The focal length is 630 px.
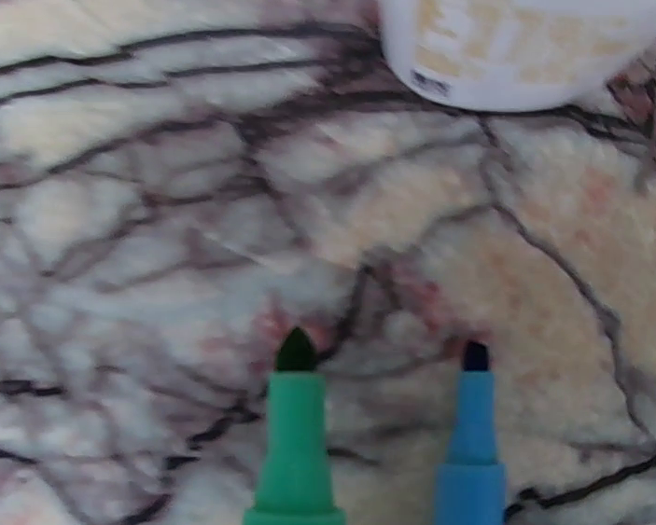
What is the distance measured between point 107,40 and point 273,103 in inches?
2.06

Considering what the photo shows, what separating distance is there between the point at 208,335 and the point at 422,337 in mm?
48

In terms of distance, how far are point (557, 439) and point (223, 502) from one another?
0.255 ft

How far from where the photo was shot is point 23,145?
15.1 cm

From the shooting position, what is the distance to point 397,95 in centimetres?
15.3

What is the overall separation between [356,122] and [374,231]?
2.8cm

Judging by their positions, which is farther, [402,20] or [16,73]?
[16,73]

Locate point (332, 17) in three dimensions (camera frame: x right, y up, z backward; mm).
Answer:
(2, 66, -158)

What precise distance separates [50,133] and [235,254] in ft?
0.202

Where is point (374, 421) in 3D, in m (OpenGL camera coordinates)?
(0.010, -0.035, -0.135)

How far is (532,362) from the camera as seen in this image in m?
0.138

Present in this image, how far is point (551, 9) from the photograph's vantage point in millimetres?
97

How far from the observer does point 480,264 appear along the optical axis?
14.3 centimetres

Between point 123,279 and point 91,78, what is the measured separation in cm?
5.7

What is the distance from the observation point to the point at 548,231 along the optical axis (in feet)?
0.476

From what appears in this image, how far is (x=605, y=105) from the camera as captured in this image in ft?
0.502

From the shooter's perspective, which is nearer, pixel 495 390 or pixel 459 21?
pixel 459 21

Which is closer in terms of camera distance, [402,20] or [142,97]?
[402,20]

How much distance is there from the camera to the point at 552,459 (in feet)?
0.437

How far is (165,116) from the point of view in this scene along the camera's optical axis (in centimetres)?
15.2

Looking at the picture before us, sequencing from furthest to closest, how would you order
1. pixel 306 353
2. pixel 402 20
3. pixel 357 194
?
pixel 357 194, pixel 402 20, pixel 306 353

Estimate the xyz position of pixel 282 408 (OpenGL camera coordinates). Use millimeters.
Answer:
(-6, -20, -86)

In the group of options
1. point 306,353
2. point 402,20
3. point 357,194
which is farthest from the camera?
point 357,194
